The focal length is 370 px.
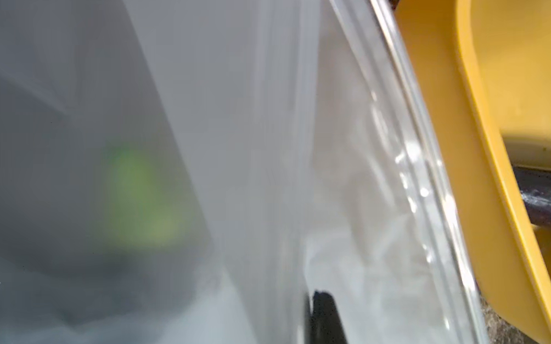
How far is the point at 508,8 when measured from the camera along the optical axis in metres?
0.240

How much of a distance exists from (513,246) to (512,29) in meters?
0.154

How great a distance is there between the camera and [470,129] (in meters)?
0.162

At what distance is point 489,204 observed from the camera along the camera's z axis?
0.593 ft

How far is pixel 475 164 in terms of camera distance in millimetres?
172

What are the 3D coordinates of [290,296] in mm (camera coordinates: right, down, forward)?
(4, 27, 97)

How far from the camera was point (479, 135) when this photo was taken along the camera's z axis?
15.9cm

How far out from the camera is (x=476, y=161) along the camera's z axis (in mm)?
171

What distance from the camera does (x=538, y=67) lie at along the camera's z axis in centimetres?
25.7

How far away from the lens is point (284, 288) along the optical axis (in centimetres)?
10.1

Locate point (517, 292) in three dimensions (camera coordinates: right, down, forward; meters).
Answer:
(0.133, 0.060, 0.206)

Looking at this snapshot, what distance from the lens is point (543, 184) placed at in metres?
0.227

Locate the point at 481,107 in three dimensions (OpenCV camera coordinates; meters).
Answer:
(0.088, -0.025, 0.148)
